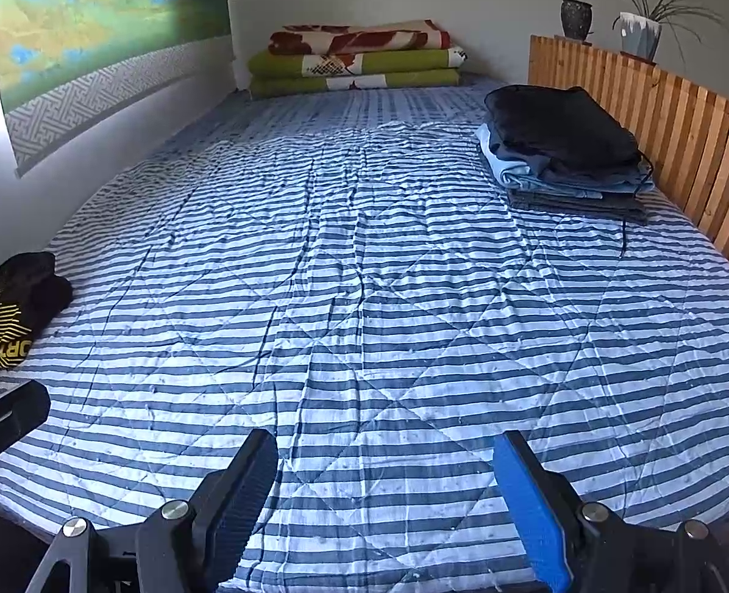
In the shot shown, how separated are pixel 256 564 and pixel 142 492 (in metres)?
0.12

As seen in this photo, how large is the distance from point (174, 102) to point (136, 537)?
1.52 metres

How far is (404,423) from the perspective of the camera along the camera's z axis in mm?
284

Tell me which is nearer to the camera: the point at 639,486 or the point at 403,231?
the point at 639,486

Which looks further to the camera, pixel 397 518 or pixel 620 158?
pixel 620 158

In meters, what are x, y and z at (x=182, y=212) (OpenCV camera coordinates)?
(-0.328, -0.157, 0.619)

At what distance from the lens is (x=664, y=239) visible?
453 mm

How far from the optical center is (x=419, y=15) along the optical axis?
1.47 m

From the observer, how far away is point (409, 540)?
0.21 metres

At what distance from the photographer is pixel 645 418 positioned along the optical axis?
9.95 inches

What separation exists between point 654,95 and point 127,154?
1.41m

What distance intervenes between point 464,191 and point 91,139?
0.95 m

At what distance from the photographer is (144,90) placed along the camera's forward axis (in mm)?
960

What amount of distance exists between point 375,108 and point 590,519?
119.2 centimetres

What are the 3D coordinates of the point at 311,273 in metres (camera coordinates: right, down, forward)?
(-0.061, -0.027, 0.436)

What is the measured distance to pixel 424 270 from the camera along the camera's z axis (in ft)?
1.40

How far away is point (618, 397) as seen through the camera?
274 millimetres

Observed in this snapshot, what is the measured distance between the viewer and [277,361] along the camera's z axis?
343 mm

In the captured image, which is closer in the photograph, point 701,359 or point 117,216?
point 701,359

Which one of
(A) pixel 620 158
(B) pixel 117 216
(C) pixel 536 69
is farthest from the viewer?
(C) pixel 536 69

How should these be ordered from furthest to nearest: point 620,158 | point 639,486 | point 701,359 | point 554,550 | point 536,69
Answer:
point 536,69 → point 620,158 → point 701,359 → point 639,486 → point 554,550

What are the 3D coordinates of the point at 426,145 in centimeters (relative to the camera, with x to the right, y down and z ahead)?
(12.2, -31.0, 72.5)

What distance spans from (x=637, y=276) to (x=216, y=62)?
184.8 cm
